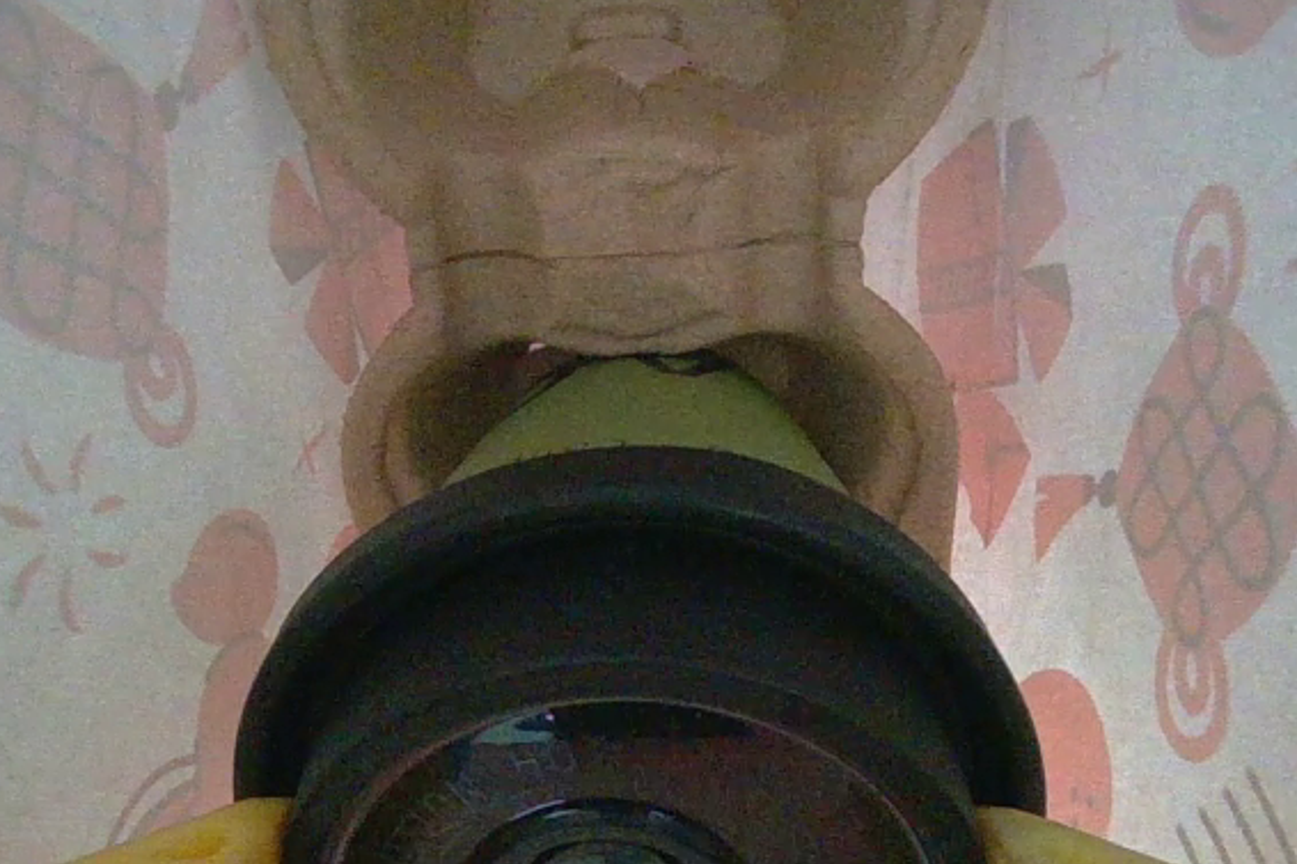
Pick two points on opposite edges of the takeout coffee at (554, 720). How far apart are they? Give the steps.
Actual span ≈ 8.0 cm
Endpoints: (244, 720), (1030, 720)
Apparent span = 1030 - 244 = 786 px
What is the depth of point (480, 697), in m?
0.074
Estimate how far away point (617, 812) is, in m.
0.080
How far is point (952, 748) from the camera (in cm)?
9.1
